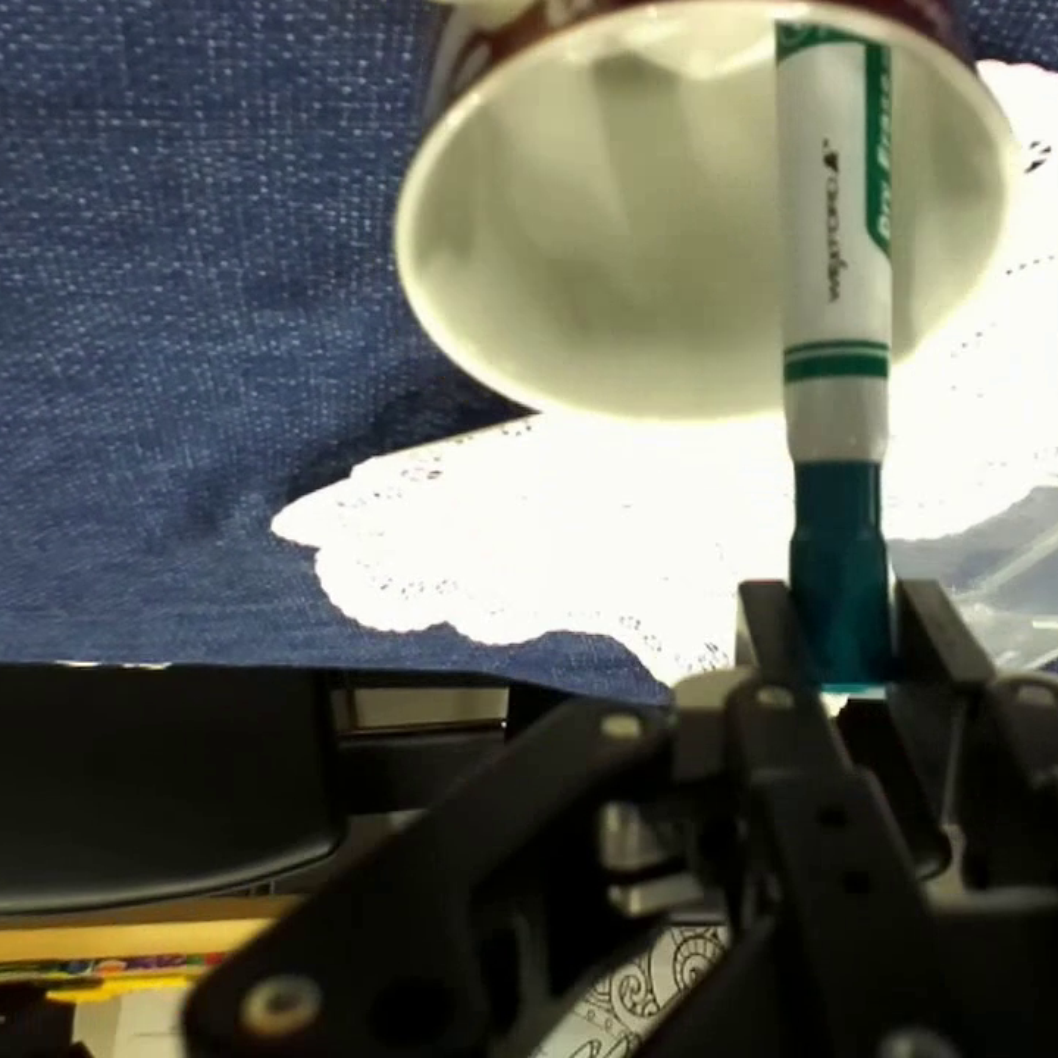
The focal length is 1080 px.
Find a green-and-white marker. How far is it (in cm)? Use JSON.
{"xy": [832, 63], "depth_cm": 15.8}
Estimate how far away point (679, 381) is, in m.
0.196
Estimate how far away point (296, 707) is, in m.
0.848
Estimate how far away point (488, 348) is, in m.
0.180
